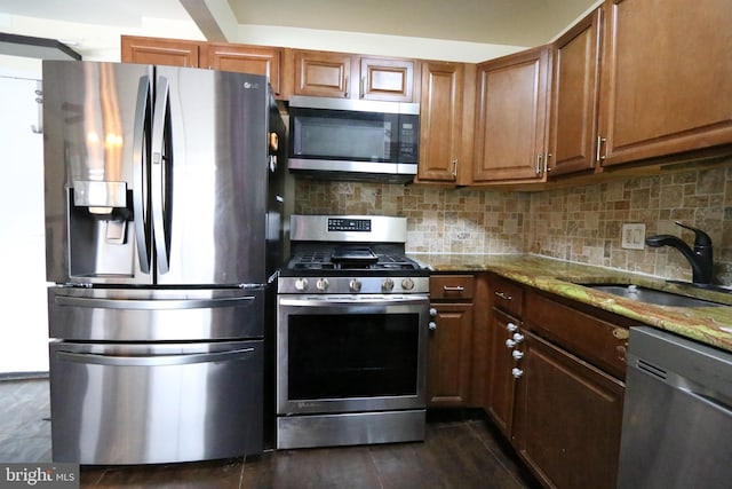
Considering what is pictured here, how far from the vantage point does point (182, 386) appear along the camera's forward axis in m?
1.46

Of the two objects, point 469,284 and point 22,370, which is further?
point 22,370

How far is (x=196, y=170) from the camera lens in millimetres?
1447

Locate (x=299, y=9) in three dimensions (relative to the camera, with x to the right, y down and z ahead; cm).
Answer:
(-41, -143, 202)

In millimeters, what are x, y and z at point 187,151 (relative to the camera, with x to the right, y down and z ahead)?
(-773, -400, 1437)

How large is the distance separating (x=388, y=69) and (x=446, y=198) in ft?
3.09

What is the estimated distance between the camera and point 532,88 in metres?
1.85

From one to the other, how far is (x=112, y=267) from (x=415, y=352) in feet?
4.79

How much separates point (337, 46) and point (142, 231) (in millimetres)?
1738

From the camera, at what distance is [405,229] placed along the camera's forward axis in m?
2.26

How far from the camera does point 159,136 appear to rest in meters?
1.38

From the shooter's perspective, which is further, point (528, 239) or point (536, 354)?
point (528, 239)

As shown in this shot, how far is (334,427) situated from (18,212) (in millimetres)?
2508

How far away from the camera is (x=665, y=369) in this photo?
83 cm

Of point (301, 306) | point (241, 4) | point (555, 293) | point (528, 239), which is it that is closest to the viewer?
point (555, 293)

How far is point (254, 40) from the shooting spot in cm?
220

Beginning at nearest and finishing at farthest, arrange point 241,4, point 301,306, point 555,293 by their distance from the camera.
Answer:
point 555,293 → point 301,306 → point 241,4

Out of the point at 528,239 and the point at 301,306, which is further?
the point at 528,239

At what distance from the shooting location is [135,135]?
4.46 feet

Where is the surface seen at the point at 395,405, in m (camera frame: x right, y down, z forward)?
(0.15, 0.84, 1.73)

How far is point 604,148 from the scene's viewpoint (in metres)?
1.42

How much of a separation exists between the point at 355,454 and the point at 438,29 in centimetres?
260

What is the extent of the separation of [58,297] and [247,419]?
3.19 feet
